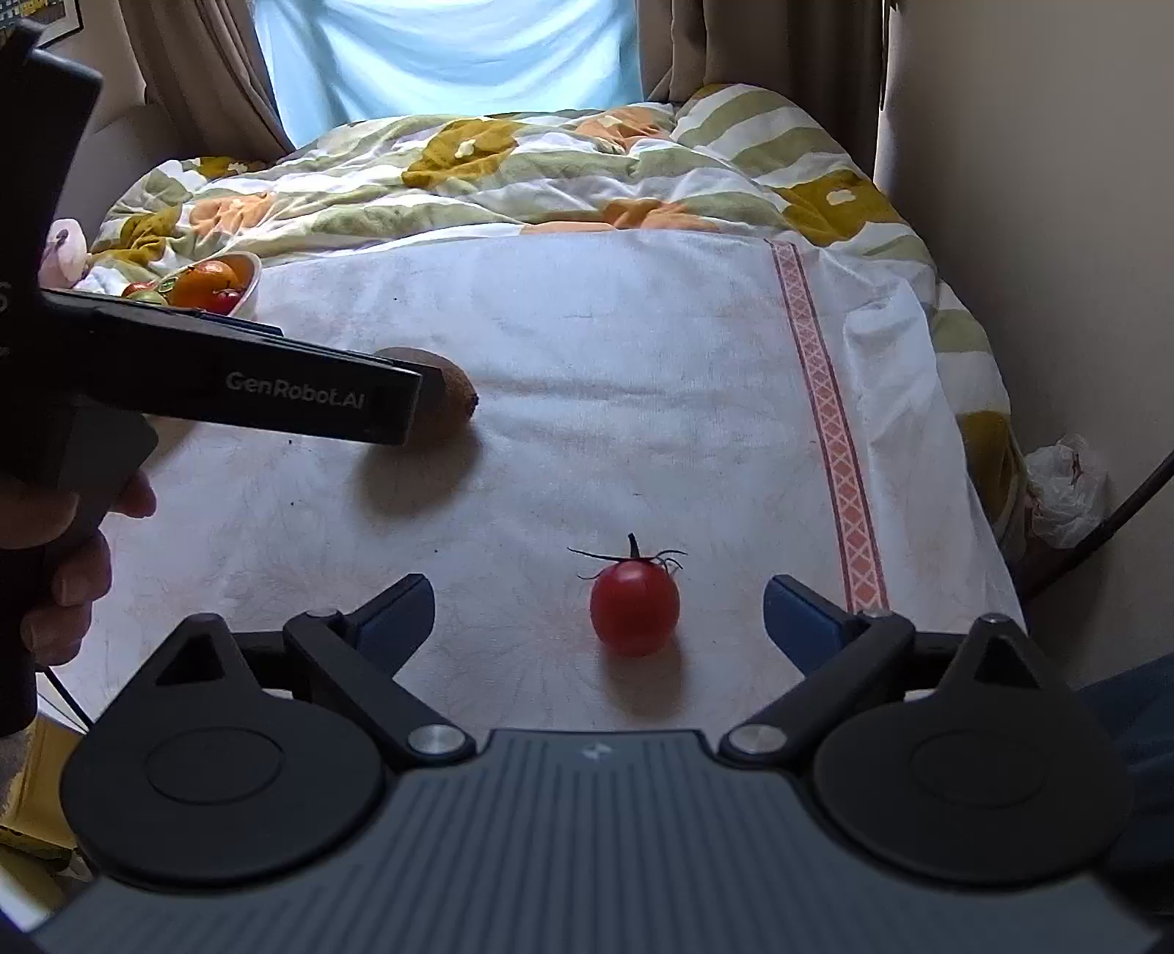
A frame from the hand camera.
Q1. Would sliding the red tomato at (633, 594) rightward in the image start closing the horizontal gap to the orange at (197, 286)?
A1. no

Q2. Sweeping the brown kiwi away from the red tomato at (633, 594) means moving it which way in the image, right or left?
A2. left

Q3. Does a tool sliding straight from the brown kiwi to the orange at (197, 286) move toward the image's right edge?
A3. no

